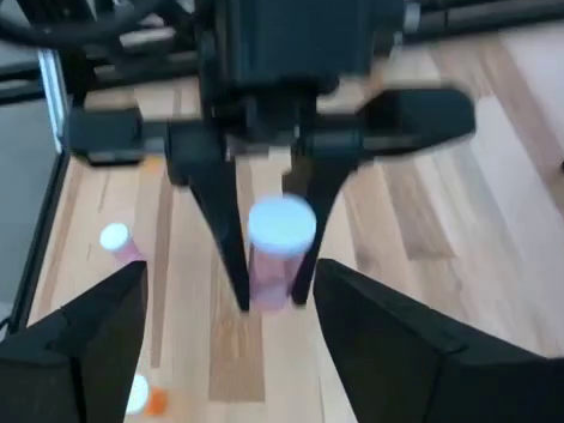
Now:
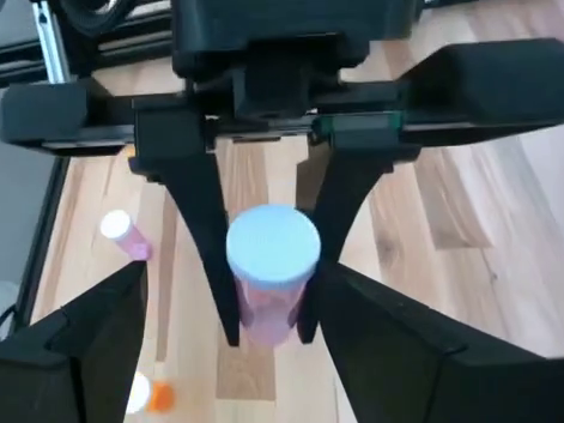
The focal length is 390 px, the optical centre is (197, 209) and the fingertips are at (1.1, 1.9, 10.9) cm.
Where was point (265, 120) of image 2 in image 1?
[269, 137]
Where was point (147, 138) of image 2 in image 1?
[178, 150]
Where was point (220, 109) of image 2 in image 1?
[229, 129]
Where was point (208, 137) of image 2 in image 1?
[224, 150]
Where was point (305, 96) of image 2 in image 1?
[298, 119]
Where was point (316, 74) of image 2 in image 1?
[303, 104]
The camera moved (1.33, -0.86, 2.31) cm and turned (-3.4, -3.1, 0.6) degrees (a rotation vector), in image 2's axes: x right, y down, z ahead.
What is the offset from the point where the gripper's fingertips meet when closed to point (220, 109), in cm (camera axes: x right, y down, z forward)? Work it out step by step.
In image 1: (229, 129)
Lens distortion: small
With the camera's turn undone = (229, 129) rotated by (3.4, 3.1, -0.6) degrees = (250, 104)
Disparity in x = 250 - 220 = 30 px
Pixels from centre = 250 - 197 = 53 px
Depth = (focal length × move right - pixels from centre × move ahead) / disparity = (390 × 1.33 - 53 × 2.31) / 30 = (518.7 - 122.43) / 30 = 396.27 / 30 = 13.2 cm
Right of the camera = (x - centre x) × depth / focal length = (220 - 197) × 13.2 / 390 = 0.8 cm
Down from the camera = (y - centre y) × depth / focal length = (109 - 209) × 13.2 / 390 = -3.4 cm
Offset = (right, down, depth) - fingertips = (0.8, -3.4, 13.2) - (1.1, 1.9, 10.9) = (-0.3, -5.3, 2.3) cm
Between the fingers? no
